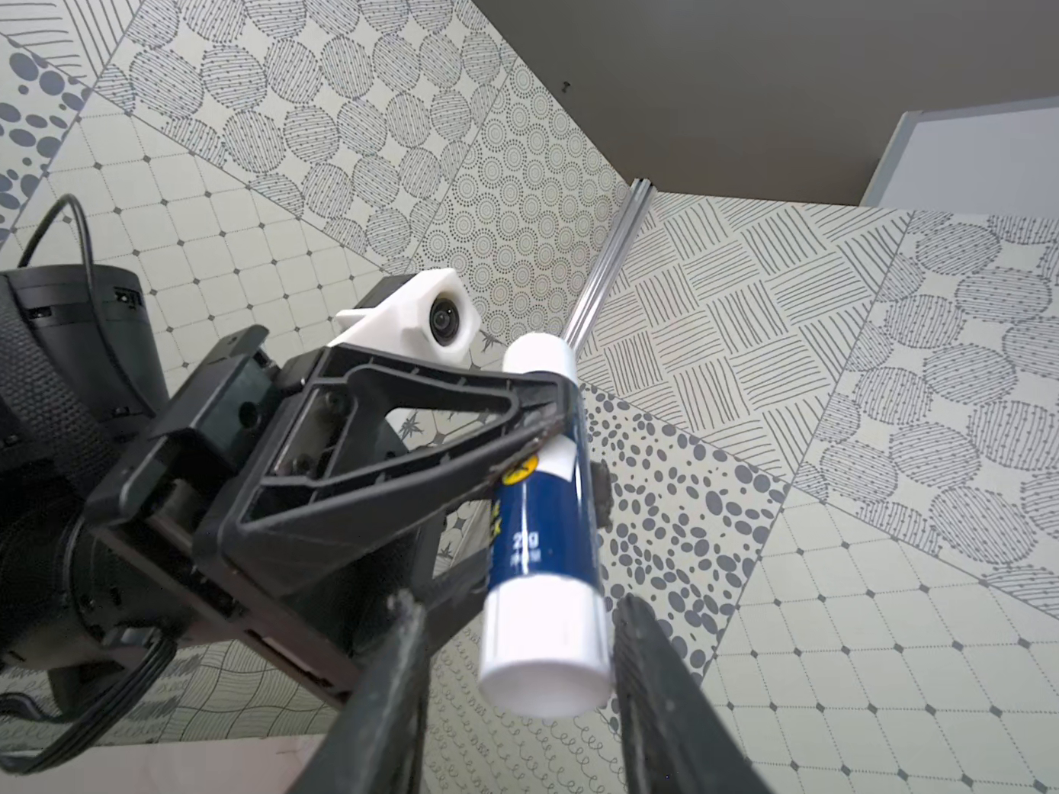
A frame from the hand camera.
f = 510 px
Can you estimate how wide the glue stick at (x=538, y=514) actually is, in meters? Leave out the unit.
0.021
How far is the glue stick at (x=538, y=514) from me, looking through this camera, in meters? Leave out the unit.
0.107
